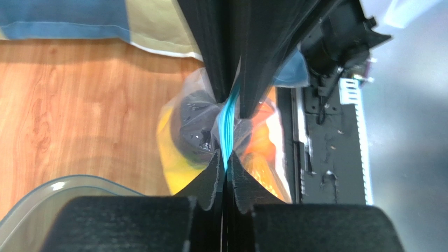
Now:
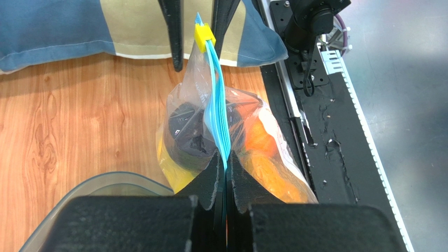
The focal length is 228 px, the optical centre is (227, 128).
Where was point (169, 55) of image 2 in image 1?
[187, 55]
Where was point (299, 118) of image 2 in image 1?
[302, 143]
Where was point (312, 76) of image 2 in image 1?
[326, 104]
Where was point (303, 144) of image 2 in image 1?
[301, 170]
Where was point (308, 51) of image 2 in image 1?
[327, 76]
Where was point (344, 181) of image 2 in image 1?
hidden
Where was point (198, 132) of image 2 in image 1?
moved
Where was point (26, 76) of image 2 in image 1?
[30, 43]
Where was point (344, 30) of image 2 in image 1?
[369, 60]
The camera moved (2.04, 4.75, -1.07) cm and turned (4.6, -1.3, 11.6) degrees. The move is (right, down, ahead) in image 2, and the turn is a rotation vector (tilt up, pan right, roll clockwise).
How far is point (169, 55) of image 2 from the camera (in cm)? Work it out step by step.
Match in image 1: (187, 55)
Lens distortion: small
Corrected for the turn = (187, 55) rotated by (-4.6, 1.3, -11.6) degrees = (181, 84)
Parallax in y = 84 − 55 = 29 px
Pixels from centre = 84 − 128 = -44 px
Depth = (focal length × move down − pixels from centre × move ahead) / parallax = (228 × 4.75 − (-44) × (-1.07)) / 29 = (1083 − 47.08) / 29 = 1035.92 / 29 = 35.7 cm
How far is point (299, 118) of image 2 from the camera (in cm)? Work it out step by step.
Match in image 1: (302, 143)
Lens distortion: small
Corrected for the turn = (302, 143) rotated by (-4.6, 1.3, -11.6) degrees = (312, 145)
Parallax in y = 145 − 118 = 27 px
Pixels from centre = 145 − 128 = 17 px
Depth = (focal length × move down − pixels from centre × move ahead) / parallax = (228 × 4.75 − 17 × (-1.07)) / 27 = (1083 − (-18.19)) / 27 = 1101.19 / 27 = 40.8 cm
